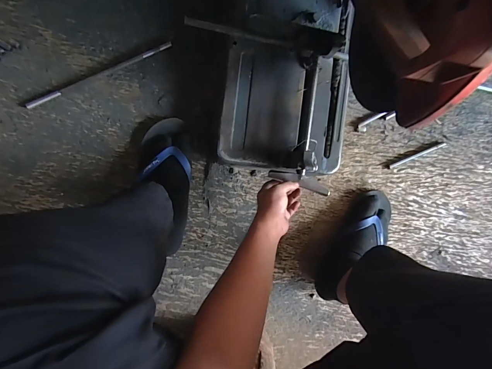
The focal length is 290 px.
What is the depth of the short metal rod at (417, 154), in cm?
66.9
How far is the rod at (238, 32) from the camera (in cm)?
52.3
